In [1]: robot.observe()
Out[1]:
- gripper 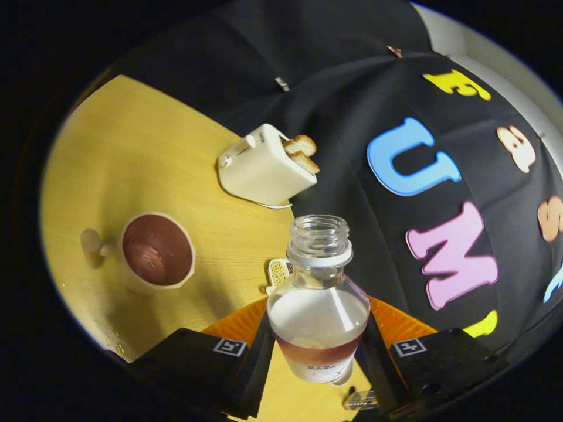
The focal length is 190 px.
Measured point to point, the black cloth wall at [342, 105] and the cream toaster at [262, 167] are 60.8 cm apart.
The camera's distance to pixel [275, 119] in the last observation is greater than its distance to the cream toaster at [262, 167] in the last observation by 47.7 cm.
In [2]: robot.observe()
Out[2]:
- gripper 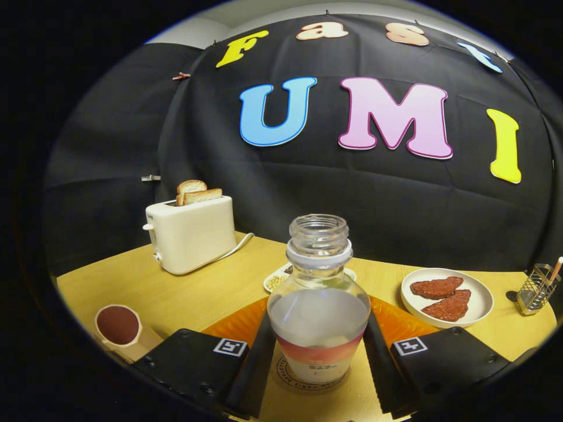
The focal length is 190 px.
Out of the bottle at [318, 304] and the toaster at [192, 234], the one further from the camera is the toaster.
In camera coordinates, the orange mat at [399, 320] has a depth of 7.9 cm.
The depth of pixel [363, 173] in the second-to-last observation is 60.2 cm.
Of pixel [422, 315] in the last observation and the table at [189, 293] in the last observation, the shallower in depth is pixel [422, 315] in the last observation.
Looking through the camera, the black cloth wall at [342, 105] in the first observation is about 68.7 cm away.
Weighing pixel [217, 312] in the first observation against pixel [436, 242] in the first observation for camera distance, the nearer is pixel [217, 312] in the first observation.
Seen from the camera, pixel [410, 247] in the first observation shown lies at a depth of 48.6 cm.
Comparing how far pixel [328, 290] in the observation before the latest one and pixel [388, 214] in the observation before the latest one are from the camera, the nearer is pixel [328, 290] in the observation before the latest one.
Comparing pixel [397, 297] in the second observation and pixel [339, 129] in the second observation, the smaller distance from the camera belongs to pixel [397, 297] in the second observation.
